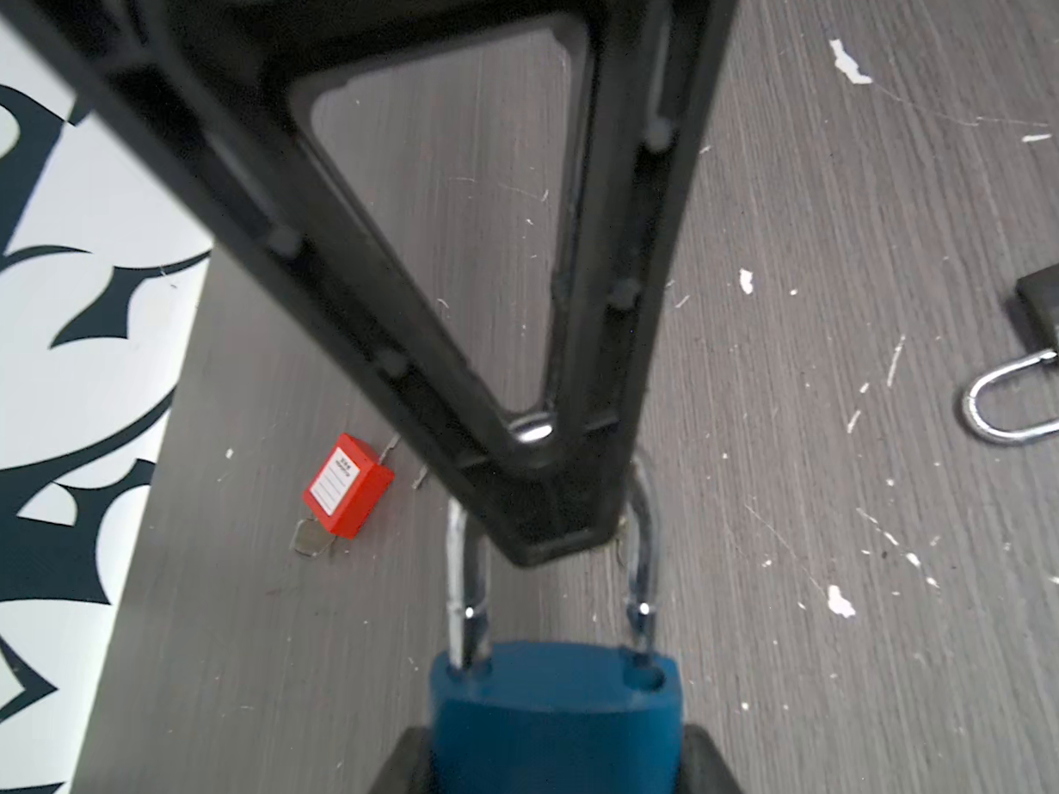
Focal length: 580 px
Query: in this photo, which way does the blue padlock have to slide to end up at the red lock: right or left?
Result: left
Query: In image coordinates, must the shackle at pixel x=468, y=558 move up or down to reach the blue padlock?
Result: down
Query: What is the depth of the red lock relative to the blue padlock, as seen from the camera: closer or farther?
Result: farther
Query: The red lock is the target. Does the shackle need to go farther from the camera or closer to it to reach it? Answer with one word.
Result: farther
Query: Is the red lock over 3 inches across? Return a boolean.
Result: False
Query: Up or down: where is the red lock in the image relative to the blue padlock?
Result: up
